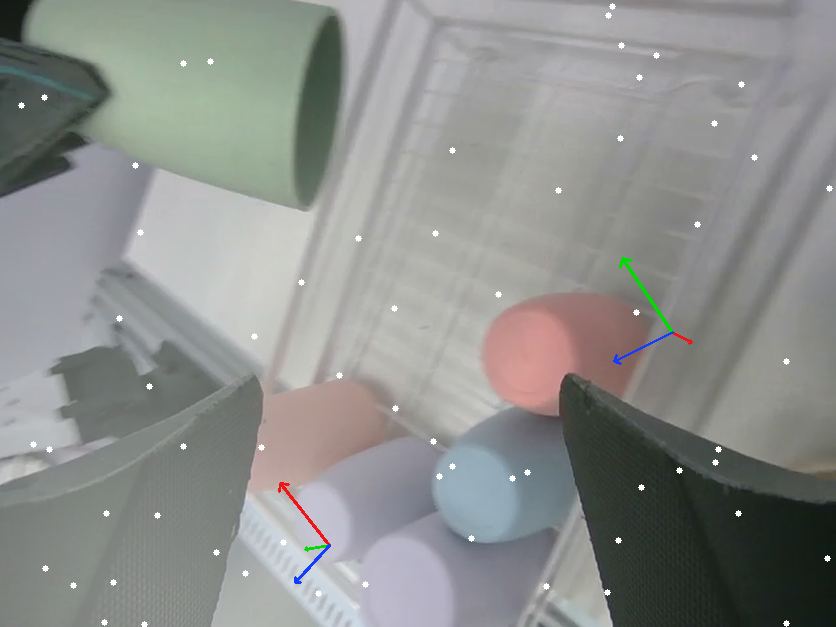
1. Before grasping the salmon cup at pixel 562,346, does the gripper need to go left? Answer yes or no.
no
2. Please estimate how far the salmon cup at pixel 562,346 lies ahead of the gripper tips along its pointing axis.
66 millimeters
